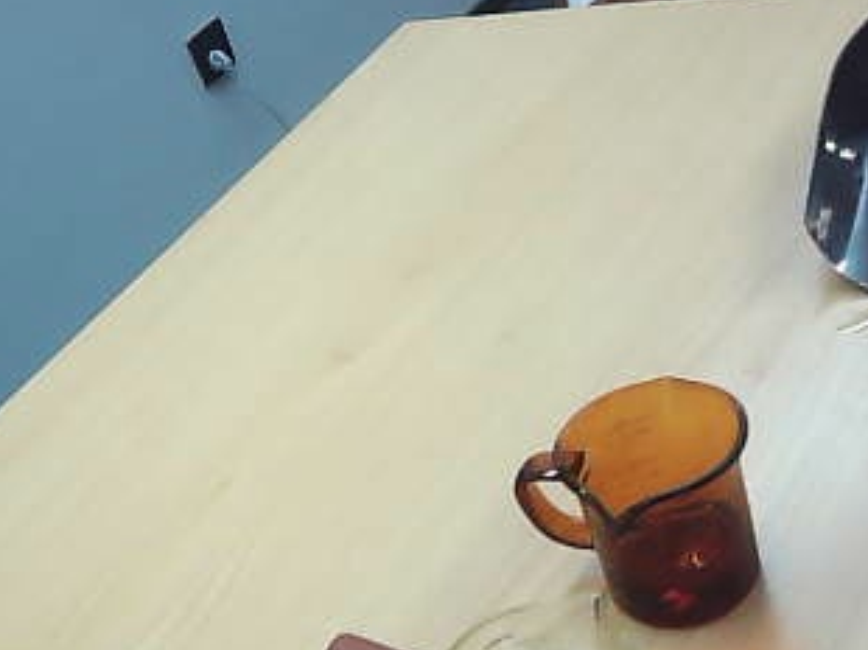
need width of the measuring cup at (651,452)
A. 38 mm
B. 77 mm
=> B.
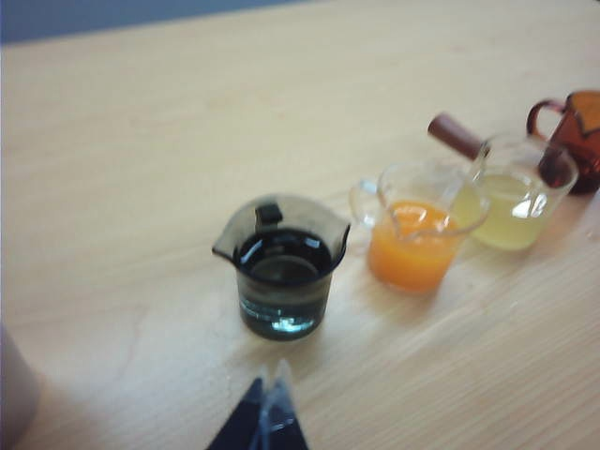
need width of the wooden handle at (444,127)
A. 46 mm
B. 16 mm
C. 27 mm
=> B.
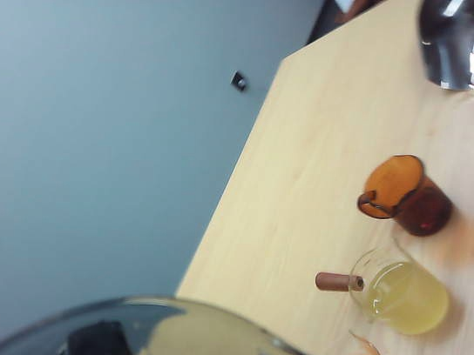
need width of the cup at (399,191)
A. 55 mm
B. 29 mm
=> A.
